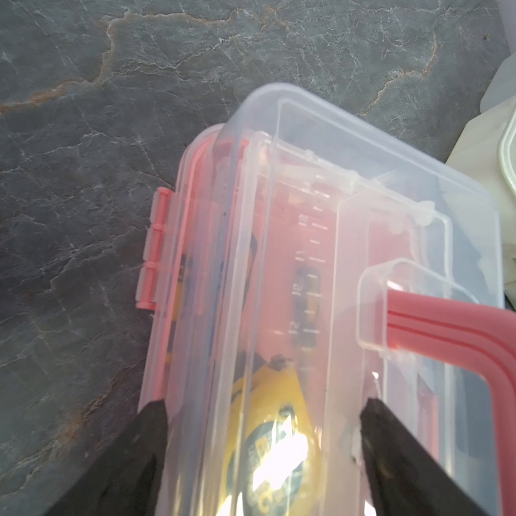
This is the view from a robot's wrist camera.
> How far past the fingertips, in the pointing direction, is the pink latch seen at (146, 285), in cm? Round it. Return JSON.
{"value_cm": 8}
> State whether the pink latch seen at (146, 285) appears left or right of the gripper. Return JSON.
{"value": "left"}
